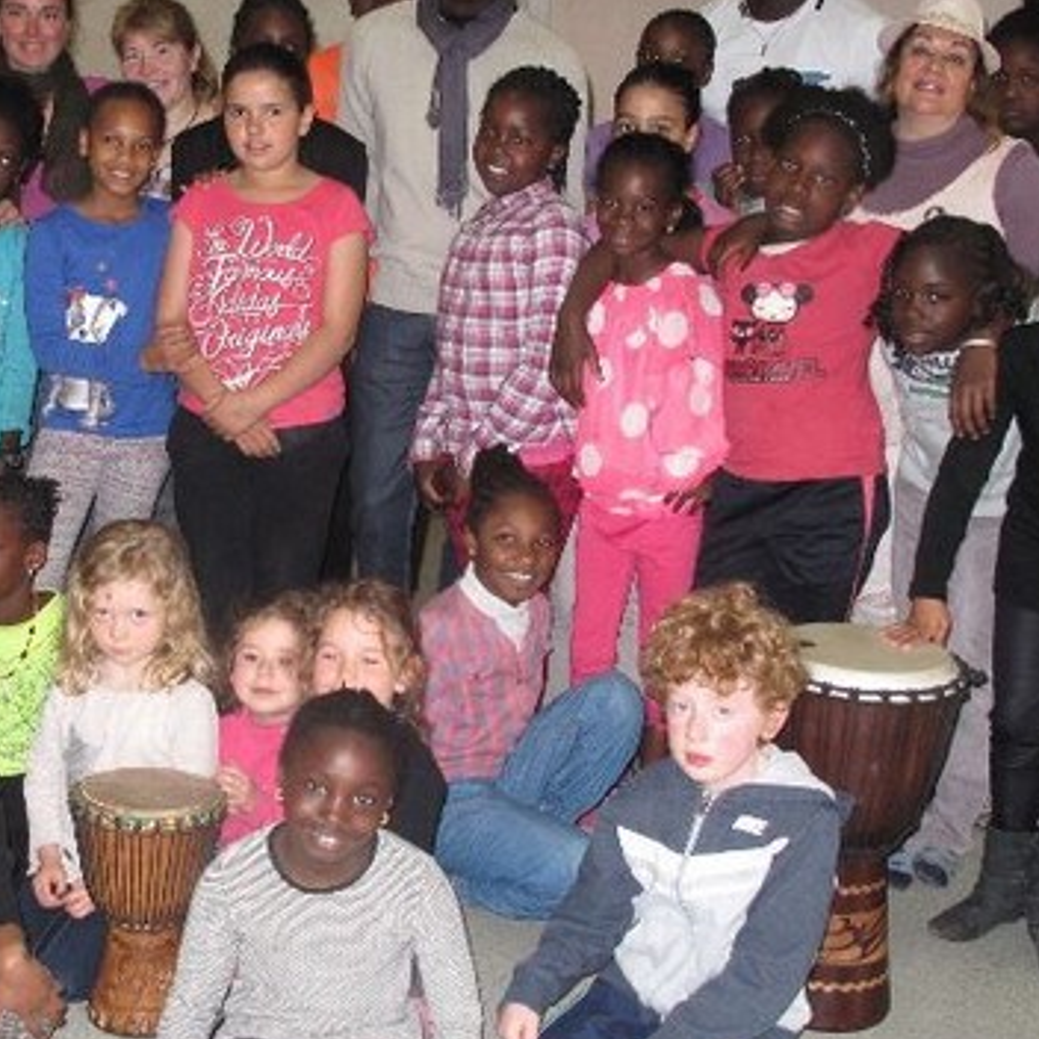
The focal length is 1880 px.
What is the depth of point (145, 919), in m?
2.75
